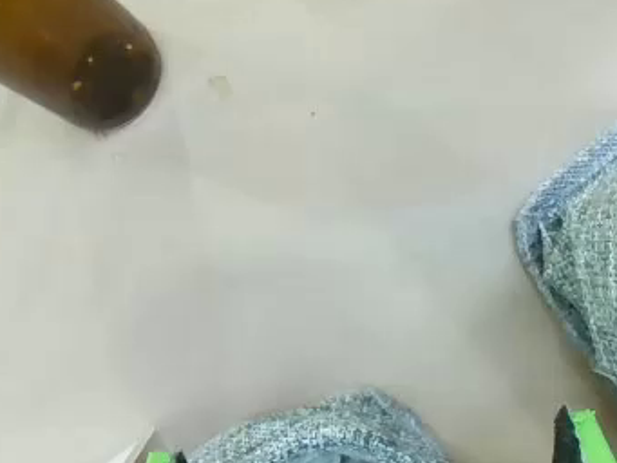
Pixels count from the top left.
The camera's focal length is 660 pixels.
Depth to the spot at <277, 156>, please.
0.266 m
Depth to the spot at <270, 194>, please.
0.264 m
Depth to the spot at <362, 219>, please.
0.254 m
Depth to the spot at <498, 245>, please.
0.242 m
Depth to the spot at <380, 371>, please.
0.243 m
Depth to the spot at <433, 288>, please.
0.244 m
